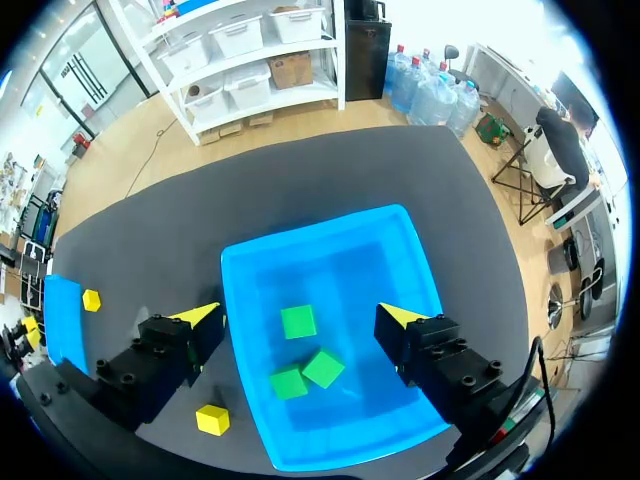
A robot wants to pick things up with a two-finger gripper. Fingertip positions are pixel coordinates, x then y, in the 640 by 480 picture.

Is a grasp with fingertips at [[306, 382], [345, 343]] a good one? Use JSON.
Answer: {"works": true}

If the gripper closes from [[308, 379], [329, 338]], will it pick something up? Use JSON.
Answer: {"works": true}

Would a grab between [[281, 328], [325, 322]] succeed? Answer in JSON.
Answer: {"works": true}

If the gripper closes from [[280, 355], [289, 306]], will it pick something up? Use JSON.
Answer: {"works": false, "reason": "blocked"}

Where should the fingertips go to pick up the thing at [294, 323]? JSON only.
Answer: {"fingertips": [[279, 323], [326, 316]]}

